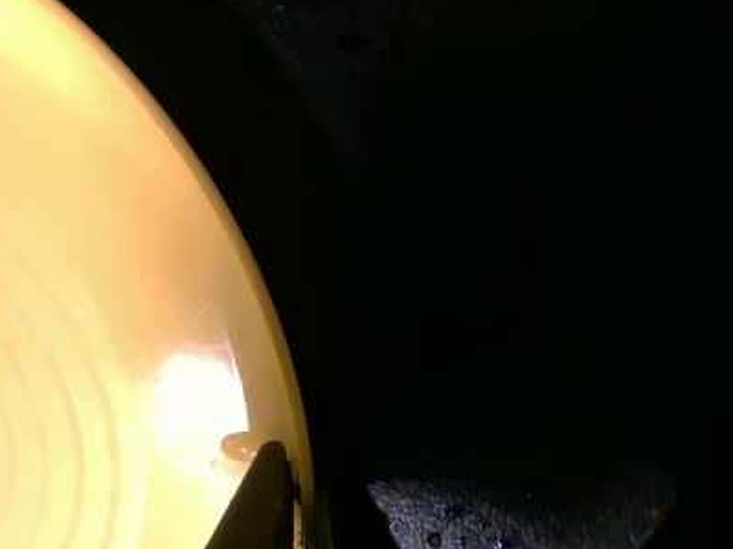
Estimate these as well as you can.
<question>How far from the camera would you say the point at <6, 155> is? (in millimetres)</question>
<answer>91 millimetres</answer>
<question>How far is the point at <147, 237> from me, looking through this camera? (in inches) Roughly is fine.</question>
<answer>4 inches</answer>
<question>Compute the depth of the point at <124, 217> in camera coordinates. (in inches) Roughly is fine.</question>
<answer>4 inches</answer>
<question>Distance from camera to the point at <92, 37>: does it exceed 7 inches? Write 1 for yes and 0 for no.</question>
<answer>0</answer>
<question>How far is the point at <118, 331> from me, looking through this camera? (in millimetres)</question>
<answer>95 millimetres</answer>
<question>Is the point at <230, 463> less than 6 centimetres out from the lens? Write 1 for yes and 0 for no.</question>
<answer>0</answer>
